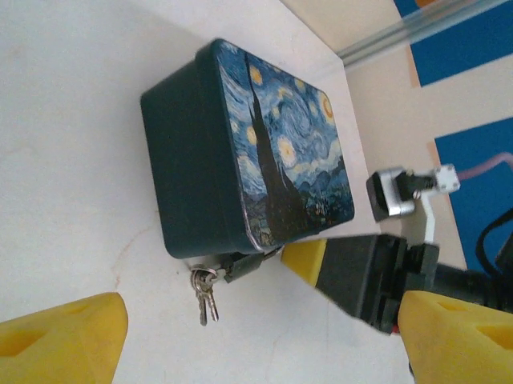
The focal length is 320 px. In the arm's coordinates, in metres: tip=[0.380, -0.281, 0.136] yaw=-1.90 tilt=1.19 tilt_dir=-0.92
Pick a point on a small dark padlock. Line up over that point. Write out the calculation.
Small dark padlock: pixel (244, 265)
Spot straight below the gripper: (72, 320)
Gap right in the image ≈ 0.112 m
Gap up in the image ≈ 0.044 m
Image right, in the arm's axes = (cos(yaw), sin(yaw)) = (cos(-1.90), sin(-1.90)) = (-0.323, -0.946)
Image up, in the arm's axes = (-sin(yaw), cos(yaw)) = (0.946, -0.323)
Move = gap right × image right + gap up × image up = 0.112 × (-0.323, -0.946) + 0.044 × (0.946, -0.323) = (0.005, -0.120) m
Target = tip + move = (0.380, -0.281) + (0.005, -0.120) = (0.385, -0.401) m
Length of the move = √(0.005² + (-0.120)²) = 0.120 m
Lined up before moving (within 0.02 m)? 0.120 ≥ 0.02, so no
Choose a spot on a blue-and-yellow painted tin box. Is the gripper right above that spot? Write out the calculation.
Blue-and-yellow painted tin box: pixel (248, 144)
Spot straight below the gripper: (72, 320)
Gap right in the image ≈ 0.041 m
Gap up in the image ≈ 0.095 m
Image right, in the arm's axes = (cos(yaw), sin(yaw)) = (cos(-1.90), sin(-1.90)) = (-0.323, -0.946)
Image up, in the arm's axes = (-sin(yaw), cos(yaw)) = (0.946, -0.323)
Move = gap right × image right + gap up × image up = 0.041 × (-0.323, -0.946) + 0.095 × (0.946, -0.323) = (0.077, -0.069) m
Target = tip + move = (0.380, -0.281) + (0.077, -0.069) = (0.457, -0.350) m
Length of the move = √(0.077² + (-0.069)²) = 0.103 m
Lined up (within 0.02 m)? 0.103 ≥ 0.02, so no
